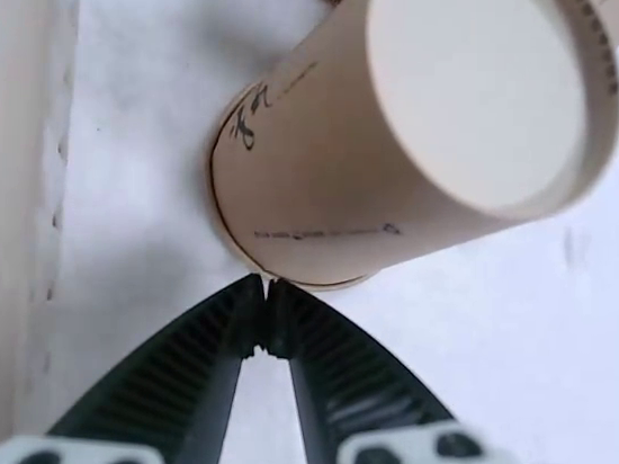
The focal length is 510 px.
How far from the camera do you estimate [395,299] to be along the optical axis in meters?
0.16

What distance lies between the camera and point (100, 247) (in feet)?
0.42

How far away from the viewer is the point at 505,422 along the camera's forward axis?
16.3 centimetres

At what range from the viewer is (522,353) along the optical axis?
171mm

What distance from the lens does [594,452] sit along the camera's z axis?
0.17 metres

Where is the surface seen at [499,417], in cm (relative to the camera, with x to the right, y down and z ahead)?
(6.0, 5.8, 16.3)

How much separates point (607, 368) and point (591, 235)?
0.05 meters

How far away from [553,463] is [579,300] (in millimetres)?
55

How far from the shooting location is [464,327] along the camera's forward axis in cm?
16.5

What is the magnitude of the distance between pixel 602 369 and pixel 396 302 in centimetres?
8.3

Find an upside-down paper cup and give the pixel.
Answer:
(403, 158)

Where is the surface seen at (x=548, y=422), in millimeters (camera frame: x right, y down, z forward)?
(78, 63, 169)

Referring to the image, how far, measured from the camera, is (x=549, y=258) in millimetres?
179

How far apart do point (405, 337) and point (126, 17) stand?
0.404 feet

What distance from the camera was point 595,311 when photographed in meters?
0.18
